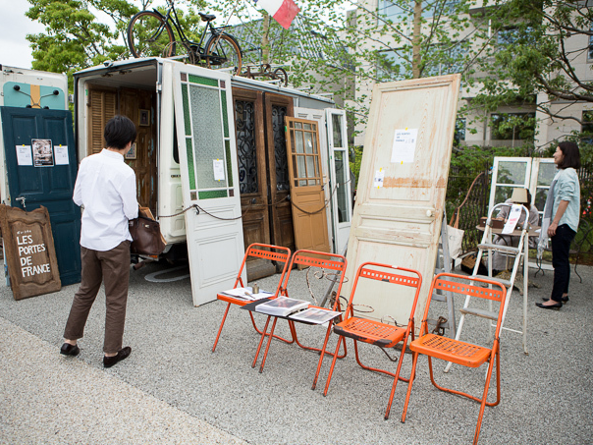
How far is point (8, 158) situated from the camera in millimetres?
4875

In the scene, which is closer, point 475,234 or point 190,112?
point 190,112

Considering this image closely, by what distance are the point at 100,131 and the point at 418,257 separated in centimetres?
456

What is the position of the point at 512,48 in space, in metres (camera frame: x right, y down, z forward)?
(3.89, -3.12, 7.86)

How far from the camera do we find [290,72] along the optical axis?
41.1 ft

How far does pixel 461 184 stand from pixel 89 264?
8.35m

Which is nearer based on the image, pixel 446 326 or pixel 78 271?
pixel 446 326

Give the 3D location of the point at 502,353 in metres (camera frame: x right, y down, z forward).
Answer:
(1.79, 1.14, 3.81)

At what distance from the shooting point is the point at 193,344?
384 centimetres

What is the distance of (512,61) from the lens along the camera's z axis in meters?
7.60

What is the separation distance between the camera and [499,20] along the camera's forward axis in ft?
28.2

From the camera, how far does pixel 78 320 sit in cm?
337

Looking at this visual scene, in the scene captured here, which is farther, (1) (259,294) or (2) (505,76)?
(2) (505,76)

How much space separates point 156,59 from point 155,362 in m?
3.20

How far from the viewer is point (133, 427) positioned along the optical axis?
2.58 m

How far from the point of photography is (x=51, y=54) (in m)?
11.8

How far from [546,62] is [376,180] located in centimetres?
558

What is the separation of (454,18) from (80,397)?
9.98 meters

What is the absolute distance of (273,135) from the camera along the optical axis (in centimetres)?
651

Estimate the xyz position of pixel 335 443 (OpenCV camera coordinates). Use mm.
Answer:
(221, 1267, 2473)

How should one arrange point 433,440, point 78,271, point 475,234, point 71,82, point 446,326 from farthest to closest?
point 71,82, point 475,234, point 78,271, point 446,326, point 433,440

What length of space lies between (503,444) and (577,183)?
3.32 meters

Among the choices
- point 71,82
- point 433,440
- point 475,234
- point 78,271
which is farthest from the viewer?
point 71,82
